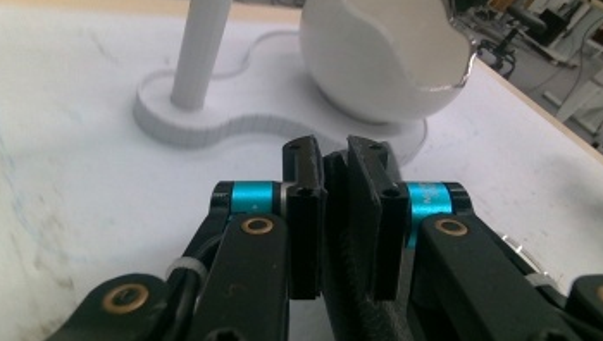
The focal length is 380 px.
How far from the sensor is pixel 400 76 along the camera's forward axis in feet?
0.775

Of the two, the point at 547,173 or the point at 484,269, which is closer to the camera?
the point at 484,269

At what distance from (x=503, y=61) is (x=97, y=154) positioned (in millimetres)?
3427

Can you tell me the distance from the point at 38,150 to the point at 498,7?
467.5 cm

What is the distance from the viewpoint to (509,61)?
10.043ft

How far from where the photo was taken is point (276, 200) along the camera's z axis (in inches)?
3.36

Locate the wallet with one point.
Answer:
(347, 243)

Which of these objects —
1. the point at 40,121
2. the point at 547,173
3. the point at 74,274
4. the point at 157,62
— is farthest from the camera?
the point at 547,173

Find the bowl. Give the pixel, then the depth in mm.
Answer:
[385, 43], 227 mm

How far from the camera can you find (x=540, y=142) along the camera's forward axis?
461 millimetres

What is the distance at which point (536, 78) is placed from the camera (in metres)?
3.272

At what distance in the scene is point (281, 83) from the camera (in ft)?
0.941

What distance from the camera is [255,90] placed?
0.267 meters

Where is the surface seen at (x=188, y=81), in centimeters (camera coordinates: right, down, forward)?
(-6.5, -5.1, 21.3)

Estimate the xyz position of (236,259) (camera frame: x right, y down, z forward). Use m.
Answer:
(-0.011, 0.015, 0.064)

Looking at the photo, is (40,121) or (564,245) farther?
(564,245)

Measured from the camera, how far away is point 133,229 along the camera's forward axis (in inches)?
6.80

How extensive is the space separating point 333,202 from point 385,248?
0.028 metres

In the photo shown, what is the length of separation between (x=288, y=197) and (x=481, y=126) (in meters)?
0.398
